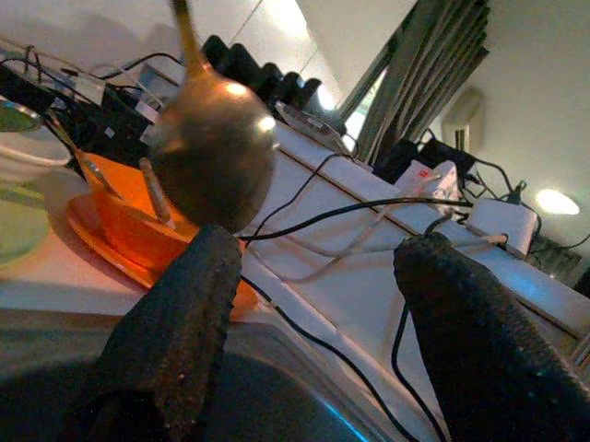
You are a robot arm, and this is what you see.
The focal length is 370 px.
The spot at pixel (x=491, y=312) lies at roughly 6.8 centimeters from the camera.
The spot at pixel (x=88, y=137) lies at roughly 59.1 centimeters from the camera.
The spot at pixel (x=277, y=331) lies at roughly 44.0 centimeters from the camera.
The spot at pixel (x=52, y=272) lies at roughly 26.2 centimeters from the camera.
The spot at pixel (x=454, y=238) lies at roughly 42.1 centimeters from the camera.
